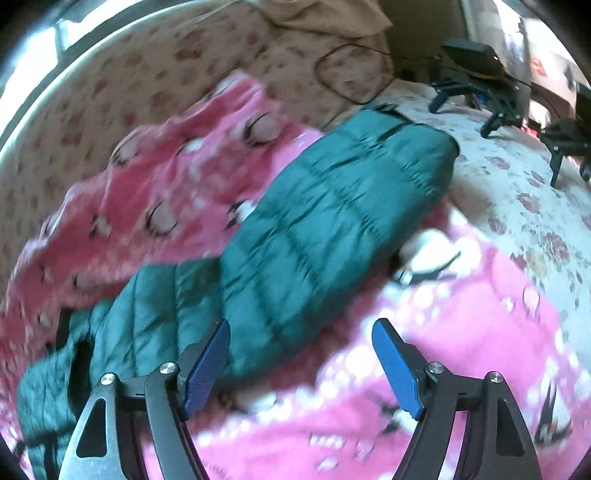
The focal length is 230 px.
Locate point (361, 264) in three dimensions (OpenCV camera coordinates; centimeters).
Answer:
(3.9, 0.2, 13.6)

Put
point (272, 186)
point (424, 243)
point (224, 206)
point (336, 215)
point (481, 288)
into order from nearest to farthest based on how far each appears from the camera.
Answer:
point (481, 288), point (424, 243), point (336, 215), point (272, 186), point (224, 206)

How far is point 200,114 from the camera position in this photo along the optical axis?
25.6 cm

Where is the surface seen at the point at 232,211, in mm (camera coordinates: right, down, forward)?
(-85, -64, 282)

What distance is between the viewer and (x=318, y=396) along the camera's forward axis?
0.153 m

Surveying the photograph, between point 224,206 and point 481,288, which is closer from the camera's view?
point 481,288

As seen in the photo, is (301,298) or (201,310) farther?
(201,310)

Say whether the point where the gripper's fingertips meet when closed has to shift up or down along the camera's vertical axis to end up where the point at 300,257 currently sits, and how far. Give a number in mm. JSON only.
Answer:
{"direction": "up", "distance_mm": 39}

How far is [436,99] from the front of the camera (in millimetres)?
257

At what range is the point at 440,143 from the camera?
0.432ft

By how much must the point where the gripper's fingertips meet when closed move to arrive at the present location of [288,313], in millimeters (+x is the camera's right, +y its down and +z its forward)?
(-8, 0, 30)

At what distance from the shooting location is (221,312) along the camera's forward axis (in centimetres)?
19.6

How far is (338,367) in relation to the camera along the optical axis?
6.09 inches

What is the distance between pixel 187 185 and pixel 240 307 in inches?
7.52

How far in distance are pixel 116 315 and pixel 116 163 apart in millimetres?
233

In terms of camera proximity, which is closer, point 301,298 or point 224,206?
point 301,298

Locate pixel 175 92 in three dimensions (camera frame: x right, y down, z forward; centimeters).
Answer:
(-20.4, -28.3, 26.2)

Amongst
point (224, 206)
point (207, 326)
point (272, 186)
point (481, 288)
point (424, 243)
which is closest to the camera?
point (481, 288)

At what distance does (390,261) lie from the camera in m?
0.146

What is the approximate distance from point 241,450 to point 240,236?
0.671 feet

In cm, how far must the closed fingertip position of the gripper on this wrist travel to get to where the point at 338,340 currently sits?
5.7

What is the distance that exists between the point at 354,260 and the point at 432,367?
0.270 feet

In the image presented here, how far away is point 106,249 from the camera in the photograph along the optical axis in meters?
0.257

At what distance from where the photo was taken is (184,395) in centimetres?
6.0

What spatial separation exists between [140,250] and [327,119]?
14.34 inches

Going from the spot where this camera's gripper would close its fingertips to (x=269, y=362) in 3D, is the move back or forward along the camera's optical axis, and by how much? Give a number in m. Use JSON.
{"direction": "forward", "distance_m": 0.027}

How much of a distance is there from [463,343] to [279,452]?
0.469 feet
